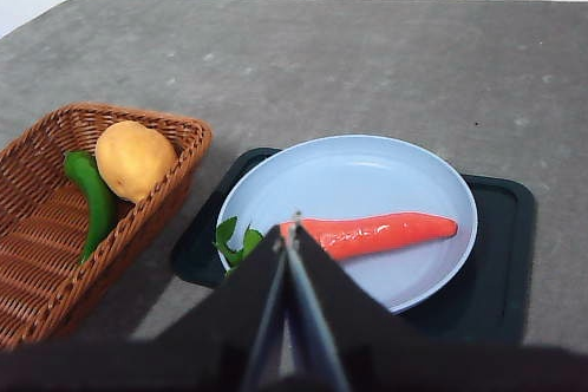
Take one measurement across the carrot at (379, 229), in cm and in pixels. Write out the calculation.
Actual span ~ 2.6 cm
Endpoints: (378, 216), (381, 251)
Span in the image = sqrt((381 - 378)**2 + (251 - 216)**2) = 35 px
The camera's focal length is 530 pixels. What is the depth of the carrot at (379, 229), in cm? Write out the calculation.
Distance = focal length * actual span / span in the image = 530 * 2.6 / 35 = 39.4 cm
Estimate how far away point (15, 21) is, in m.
1.13
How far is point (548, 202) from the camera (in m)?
0.43
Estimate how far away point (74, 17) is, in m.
0.93
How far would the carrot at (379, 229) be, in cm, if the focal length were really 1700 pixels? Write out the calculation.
Distance = focal length * actual span / span in the image = 1700 * 2.6 / 35 = 126.3 cm
